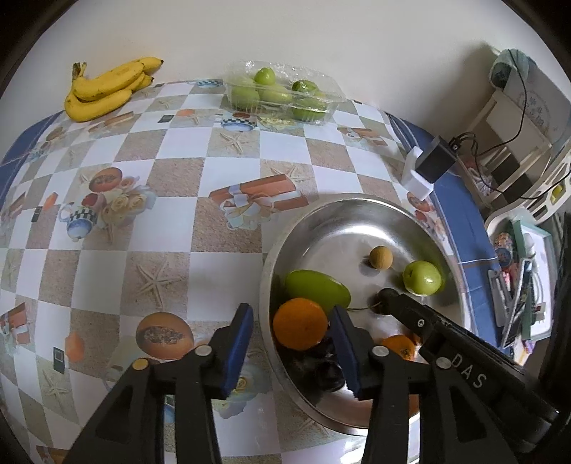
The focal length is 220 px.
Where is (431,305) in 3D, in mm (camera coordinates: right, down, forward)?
(173, 66, 221)

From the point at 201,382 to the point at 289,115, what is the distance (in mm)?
351

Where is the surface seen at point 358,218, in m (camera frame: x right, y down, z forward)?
(0.076, -0.036, 0.230)

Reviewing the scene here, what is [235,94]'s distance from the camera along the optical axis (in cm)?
25.8

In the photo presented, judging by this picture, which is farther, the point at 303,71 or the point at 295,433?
the point at 303,71

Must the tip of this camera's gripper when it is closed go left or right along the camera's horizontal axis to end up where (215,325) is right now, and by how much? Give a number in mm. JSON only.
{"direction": "left", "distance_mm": 61}

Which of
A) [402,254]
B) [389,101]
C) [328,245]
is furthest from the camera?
[389,101]

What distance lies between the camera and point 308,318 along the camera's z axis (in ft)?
0.487

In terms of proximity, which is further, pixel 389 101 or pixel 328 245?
pixel 389 101

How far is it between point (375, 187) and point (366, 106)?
0.881 ft

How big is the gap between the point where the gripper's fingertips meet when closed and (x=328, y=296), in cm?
4.4

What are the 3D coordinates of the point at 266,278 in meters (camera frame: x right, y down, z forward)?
(-0.017, 0.020, 0.159)

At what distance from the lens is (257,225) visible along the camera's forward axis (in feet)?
0.700

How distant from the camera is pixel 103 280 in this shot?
0.496 feet

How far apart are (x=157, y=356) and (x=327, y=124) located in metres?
0.391

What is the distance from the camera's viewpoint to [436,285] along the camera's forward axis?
7.98 inches

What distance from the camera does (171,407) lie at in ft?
0.410

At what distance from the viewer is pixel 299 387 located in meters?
0.143

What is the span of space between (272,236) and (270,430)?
0.589 feet

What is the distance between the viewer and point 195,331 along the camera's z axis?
6.28 inches

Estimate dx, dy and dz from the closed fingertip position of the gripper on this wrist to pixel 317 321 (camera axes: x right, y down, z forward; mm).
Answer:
(20, 14, 18)

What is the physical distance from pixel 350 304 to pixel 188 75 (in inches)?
19.78

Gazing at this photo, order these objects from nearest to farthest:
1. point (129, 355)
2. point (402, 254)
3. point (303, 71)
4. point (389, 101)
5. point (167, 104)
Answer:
point (129, 355)
point (402, 254)
point (167, 104)
point (303, 71)
point (389, 101)

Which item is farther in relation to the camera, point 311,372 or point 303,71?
point 303,71

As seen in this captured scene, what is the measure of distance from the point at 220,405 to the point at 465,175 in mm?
692

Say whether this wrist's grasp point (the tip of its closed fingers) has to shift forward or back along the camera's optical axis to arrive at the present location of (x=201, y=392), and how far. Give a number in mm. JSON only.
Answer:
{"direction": "back", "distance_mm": 81}

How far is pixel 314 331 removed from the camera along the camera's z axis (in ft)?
0.482
